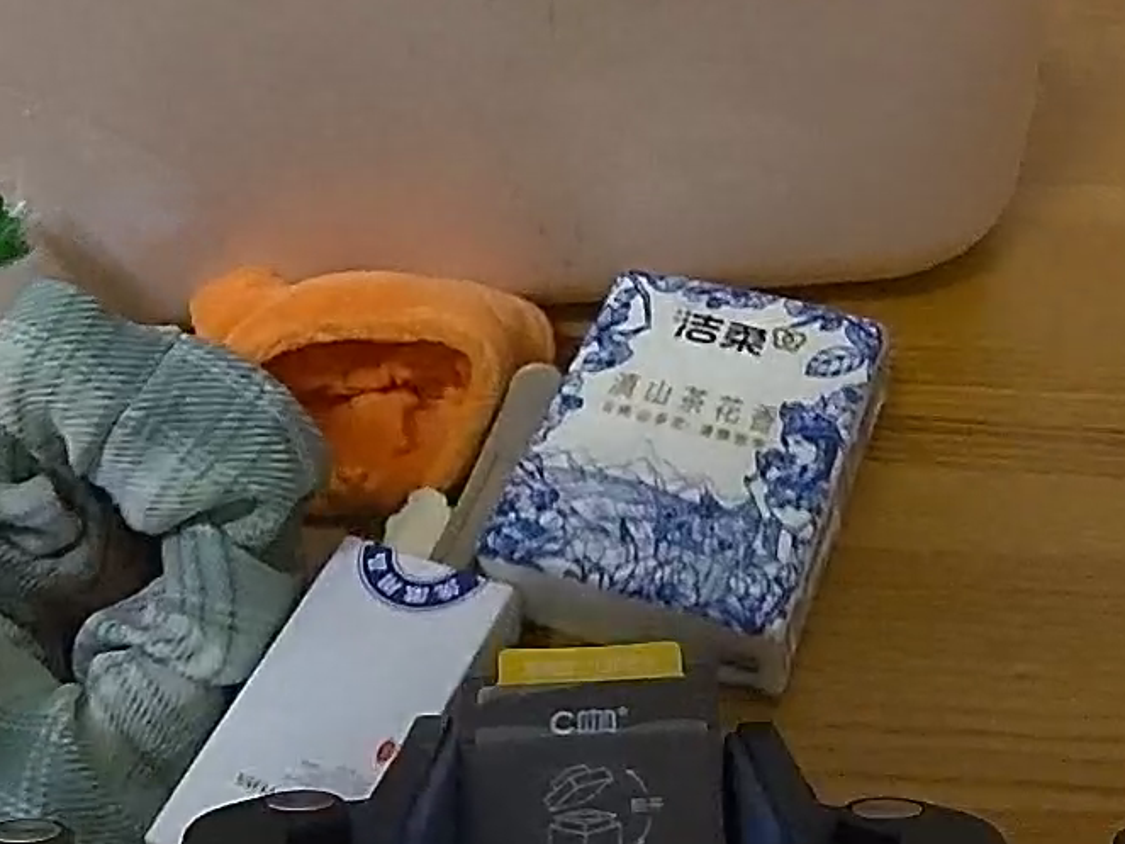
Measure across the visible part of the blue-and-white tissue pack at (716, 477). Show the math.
Actual size ≈ 4.9 cm
Edge pixels: (545, 418), (838, 520)
Size in the image = sqrt((838 - 545)^2 + (520 - 418)^2) = 310 px
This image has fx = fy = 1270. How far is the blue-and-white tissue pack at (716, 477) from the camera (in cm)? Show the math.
Distance from the camera = focal length * actual size / size in the image = 1270 * 4.9 / 310 = 20.1 cm
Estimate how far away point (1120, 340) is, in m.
0.230
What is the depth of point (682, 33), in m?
0.186
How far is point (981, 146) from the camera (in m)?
0.215
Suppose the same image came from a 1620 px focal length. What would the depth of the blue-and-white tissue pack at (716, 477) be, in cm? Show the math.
Distance from the camera = focal length * actual size / size in the image = 1620 * 4.9 / 310 = 25.6 cm
